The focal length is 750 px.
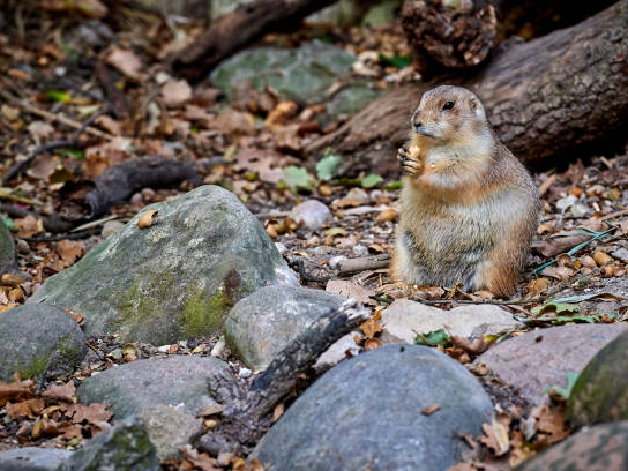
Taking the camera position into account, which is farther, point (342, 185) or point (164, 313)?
point (342, 185)

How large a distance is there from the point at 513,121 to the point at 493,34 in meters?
0.87

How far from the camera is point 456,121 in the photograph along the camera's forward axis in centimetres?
550

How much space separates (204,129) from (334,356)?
18.9 feet

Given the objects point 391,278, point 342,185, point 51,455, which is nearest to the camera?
point 51,455

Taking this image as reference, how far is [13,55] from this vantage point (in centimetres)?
1004

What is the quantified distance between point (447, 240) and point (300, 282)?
3.78 ft

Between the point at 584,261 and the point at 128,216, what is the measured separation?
425cm

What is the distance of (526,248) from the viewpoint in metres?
5.66

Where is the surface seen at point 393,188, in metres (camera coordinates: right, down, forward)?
(0.83, -0.49, 7.91)

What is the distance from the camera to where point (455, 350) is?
4.35m

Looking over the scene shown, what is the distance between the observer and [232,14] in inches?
396

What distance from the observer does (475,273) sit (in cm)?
566

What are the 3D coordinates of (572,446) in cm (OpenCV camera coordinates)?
(102, 83, 295)

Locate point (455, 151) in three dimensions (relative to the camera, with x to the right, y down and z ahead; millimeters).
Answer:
(1043, -617, 5538)

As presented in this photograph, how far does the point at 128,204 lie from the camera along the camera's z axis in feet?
25.4

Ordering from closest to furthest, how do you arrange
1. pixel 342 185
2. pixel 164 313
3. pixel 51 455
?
pixel 51 455, pixel 164 313, pixel 342 185

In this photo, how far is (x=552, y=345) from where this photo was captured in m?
4.03

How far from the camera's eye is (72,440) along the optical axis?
13.2ft

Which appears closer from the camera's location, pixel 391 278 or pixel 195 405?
pixel 195 405

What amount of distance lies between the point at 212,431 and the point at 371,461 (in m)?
1.04

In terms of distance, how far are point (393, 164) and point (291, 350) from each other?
442 centimetres
